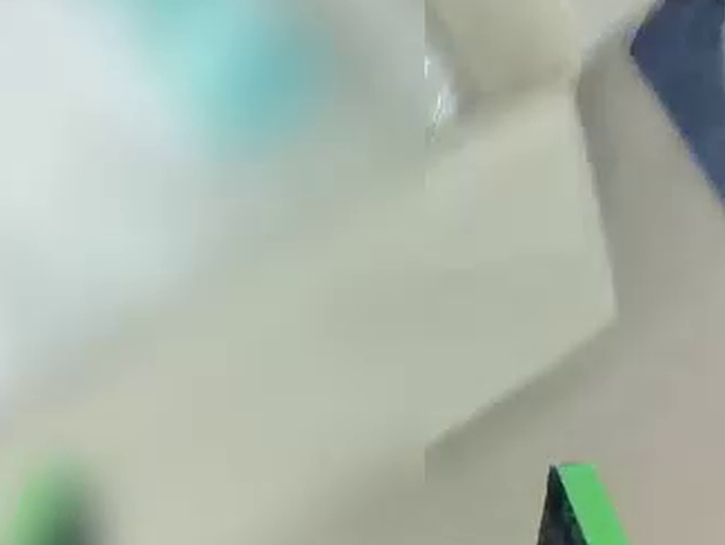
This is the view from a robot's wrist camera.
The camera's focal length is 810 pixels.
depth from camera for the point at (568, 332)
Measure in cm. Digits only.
32.4
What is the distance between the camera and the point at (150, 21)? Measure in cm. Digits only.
29.5
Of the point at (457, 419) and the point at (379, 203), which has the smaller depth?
point at (379, 203)
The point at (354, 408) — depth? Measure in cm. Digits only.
29.4
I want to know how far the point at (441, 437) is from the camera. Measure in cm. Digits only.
36.0
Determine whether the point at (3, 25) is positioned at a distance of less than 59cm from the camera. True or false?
true
